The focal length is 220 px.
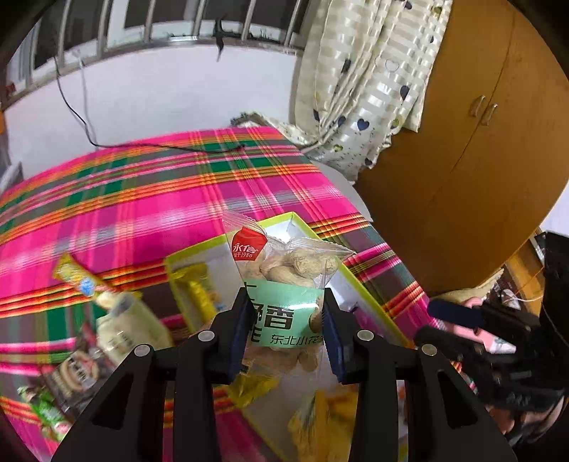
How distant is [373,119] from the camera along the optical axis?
2.214ft

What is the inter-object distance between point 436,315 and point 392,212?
873 mm

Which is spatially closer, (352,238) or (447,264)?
(352,238)

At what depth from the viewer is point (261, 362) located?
0.107 meters

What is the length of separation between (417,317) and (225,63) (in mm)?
731

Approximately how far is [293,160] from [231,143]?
132mm

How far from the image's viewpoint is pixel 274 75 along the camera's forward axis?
0.549m

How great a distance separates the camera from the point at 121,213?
0.235 metres

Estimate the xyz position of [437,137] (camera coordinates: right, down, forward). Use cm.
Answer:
(60.1, -39.4, 62.4)

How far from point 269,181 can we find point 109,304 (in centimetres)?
28.3

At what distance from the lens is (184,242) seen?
0.233 meters

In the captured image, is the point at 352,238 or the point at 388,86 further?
the point at 388,86

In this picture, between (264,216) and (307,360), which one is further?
(264,216)

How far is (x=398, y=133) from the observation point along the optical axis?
2.518ft

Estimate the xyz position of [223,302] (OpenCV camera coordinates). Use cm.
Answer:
(-5.5, 5.9, 19.3)

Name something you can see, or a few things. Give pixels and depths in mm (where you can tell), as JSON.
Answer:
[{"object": "black cable", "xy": [81, 119]}, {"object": "yellow stick pack", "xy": [80, 280]}, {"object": "pale packet", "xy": [124, 326], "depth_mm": 136}, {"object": "dark brown packet", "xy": [72, 372]}, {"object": "wooden wardrobe", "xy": [473, 160]}]

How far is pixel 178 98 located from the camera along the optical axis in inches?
18.94

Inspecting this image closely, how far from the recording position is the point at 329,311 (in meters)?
0.095
